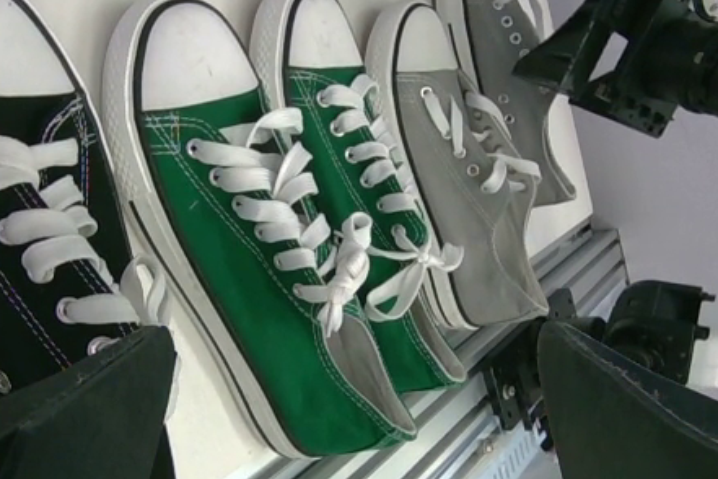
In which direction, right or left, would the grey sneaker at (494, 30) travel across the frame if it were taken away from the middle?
right
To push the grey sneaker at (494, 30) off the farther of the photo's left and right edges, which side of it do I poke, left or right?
right
